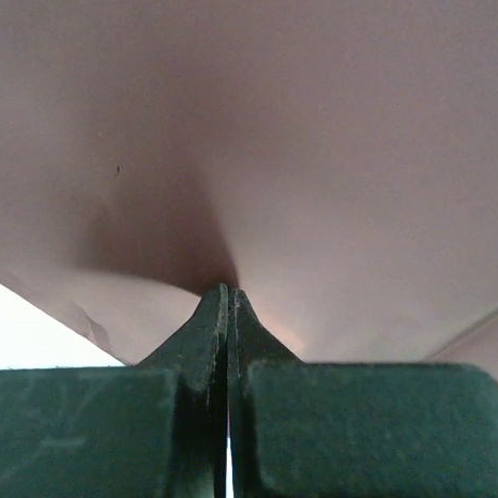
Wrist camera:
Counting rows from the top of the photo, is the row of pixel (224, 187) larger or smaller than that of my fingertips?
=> smaller
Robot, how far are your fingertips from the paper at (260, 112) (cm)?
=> roughly 6.3 centimeters
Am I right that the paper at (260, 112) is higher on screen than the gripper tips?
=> yes
